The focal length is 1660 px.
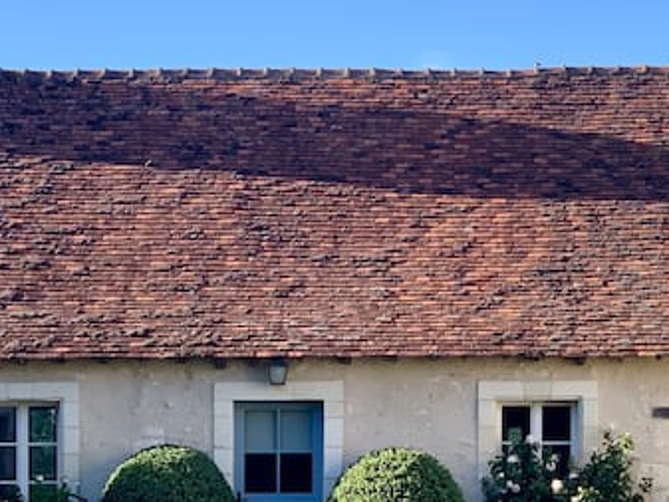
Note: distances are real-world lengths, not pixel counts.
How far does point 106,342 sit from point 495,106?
569 cm

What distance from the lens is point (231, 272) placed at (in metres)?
17.5

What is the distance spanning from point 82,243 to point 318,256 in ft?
8.42

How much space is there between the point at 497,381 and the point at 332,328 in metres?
1.76

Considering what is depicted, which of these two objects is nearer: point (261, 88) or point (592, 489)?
point (592, 489)

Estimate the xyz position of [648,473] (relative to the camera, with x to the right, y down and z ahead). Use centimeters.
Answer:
(319, 226, 1682)

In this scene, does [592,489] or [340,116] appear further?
[340,116]

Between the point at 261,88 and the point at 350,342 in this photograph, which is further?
the point at 261,88

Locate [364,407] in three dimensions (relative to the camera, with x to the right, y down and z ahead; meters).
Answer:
(0.30, 1.60, 16.86)

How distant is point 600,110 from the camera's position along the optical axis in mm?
19425

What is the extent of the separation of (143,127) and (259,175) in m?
1.60

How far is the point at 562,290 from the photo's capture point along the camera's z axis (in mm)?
17312

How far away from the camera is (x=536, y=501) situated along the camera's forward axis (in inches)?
651

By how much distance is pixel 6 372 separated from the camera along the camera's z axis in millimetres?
16896

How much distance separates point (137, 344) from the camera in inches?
657

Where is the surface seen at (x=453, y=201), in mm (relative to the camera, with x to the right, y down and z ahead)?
(1321, -550, 18360)

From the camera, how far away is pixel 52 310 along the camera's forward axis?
17.1 metres

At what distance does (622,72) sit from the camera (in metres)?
19.9

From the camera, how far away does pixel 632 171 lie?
18.6 meters

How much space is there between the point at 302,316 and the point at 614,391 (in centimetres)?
328

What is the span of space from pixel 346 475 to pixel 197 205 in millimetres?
3895
